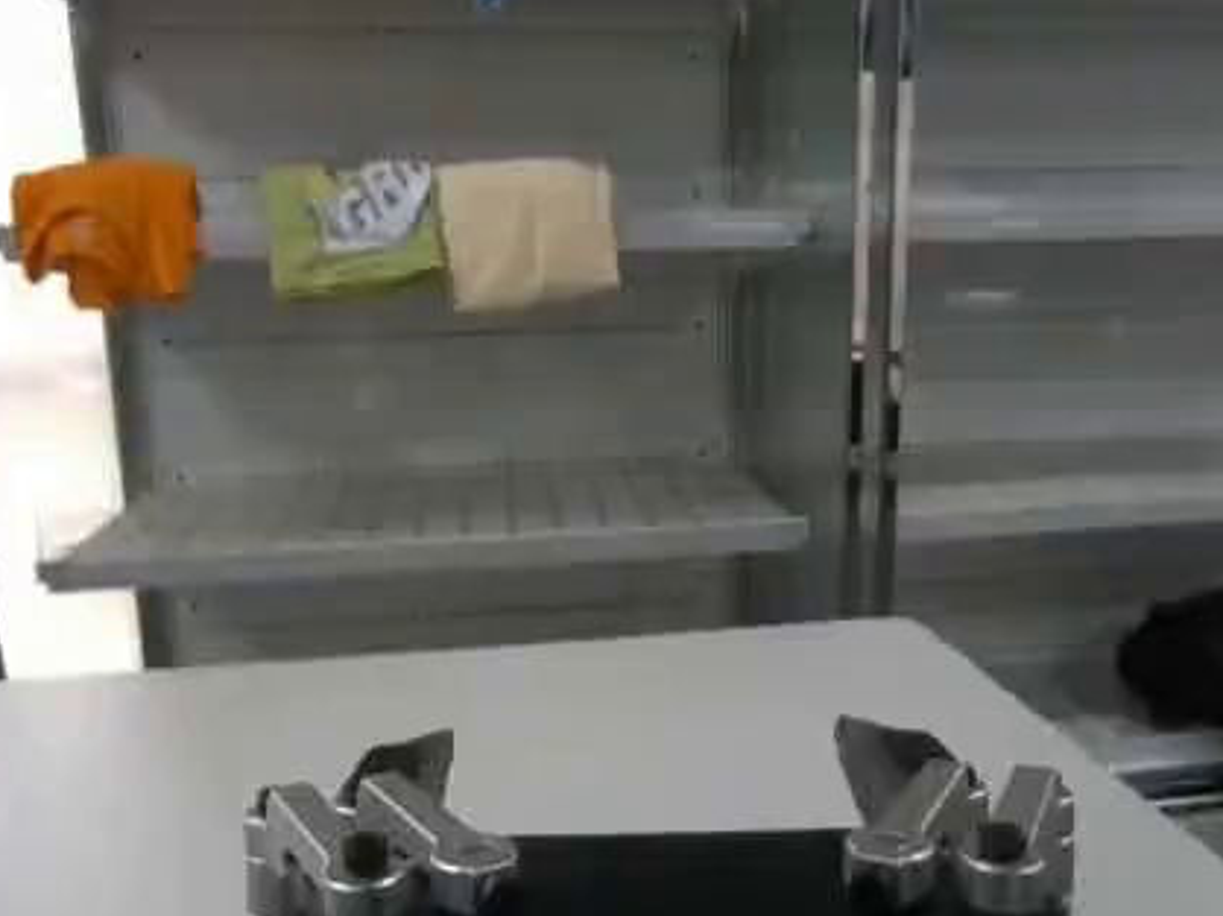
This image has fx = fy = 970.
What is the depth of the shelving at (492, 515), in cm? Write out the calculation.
Actual span ≈ 86.2 cm
Endpoints: (87, 539), (770, 500)
Span in the image = √((770 − 87)² + (539 − 500)²) = 684 px
Depth = focal length × actual span / span in the image = 970 × 86.2 / 684 = 122.2 cm
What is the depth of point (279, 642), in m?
1.504
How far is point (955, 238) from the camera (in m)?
1.165
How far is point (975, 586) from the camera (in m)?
1.640
